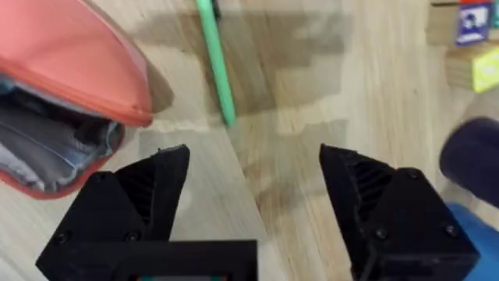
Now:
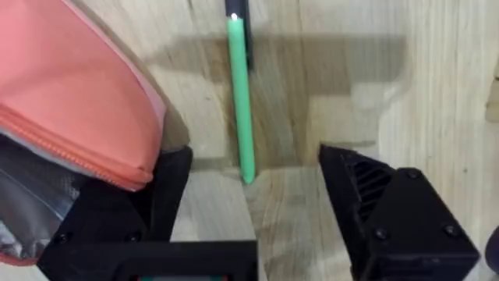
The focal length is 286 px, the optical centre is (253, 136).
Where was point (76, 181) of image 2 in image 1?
[78, 131]
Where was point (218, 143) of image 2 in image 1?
[199, 92]
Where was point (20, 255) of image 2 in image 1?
[44, 190]
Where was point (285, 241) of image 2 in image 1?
[270, 175]
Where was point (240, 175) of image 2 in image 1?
[222, 119]
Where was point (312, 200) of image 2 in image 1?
[288, 135]
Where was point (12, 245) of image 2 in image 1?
[36, 182]
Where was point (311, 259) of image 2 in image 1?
[294, 188]
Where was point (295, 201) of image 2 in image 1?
[274, 138]
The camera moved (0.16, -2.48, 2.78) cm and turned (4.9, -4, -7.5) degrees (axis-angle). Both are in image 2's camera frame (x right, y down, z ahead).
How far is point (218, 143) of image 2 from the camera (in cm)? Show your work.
Same point in image 1: (199, 92)
Lens distortion: small
Without the rotation = (199, 92) rotated by (-4.9, 4, 7.5) degrees = (224, 112)
Shift in y = 112 − 143 = -31 px
Pixels from centre = 112 − 136 = -24 px
Depth = (focal length × move down − pixels from centre × move ahead) / shift = (286 × (-2.48) − (-24) × 2.78) / (-31) = (-709.28 − (-66.72)) / (-31) = -642.56 / (-31) = 20.7 cm
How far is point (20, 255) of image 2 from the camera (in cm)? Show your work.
Same point in image 1: (44, 190)
Lens distortion: small
Without the rotation = (44, 190) rotated by (-4.9, 4, 7.5) degrees = (64, 187)
Shift in y = 187 − 255 = -68 px
Pixels from centre = 187 − 136 = 51 px
Depth = (focal length × move down − pixels from centre × move ahead) / shift = (286 × (-2.48) − 51 × 2.78) / (-68) = (-709.28 − 141.78) / (-68) = -851.06 / (-68) = 12.5 cm
